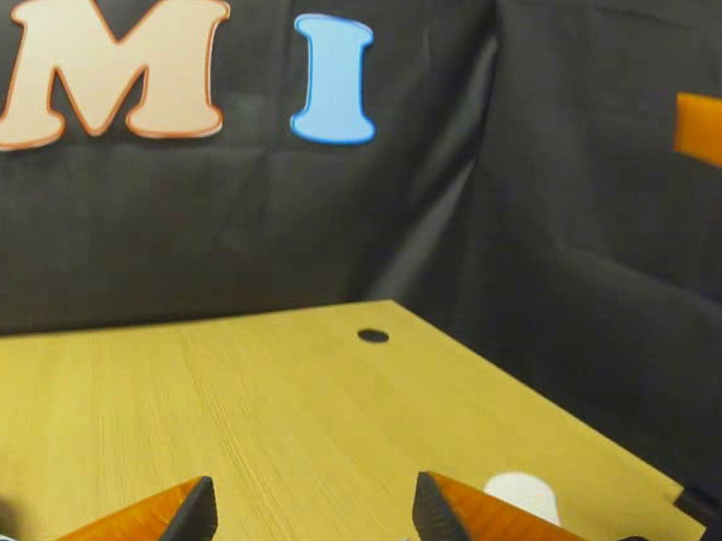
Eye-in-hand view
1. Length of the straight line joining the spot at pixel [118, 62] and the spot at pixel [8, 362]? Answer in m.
I get 0.498m.
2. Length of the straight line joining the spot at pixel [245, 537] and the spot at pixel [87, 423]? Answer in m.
I get 0.227m.
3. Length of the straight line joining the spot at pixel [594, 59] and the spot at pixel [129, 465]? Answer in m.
I get 1.192m.
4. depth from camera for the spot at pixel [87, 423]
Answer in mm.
The spot at pixel [87, 423] sits about 329mm away.
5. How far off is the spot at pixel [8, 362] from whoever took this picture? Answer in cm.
It's roughly 38.3cm from the lens.
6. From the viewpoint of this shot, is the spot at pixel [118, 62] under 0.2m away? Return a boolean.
false
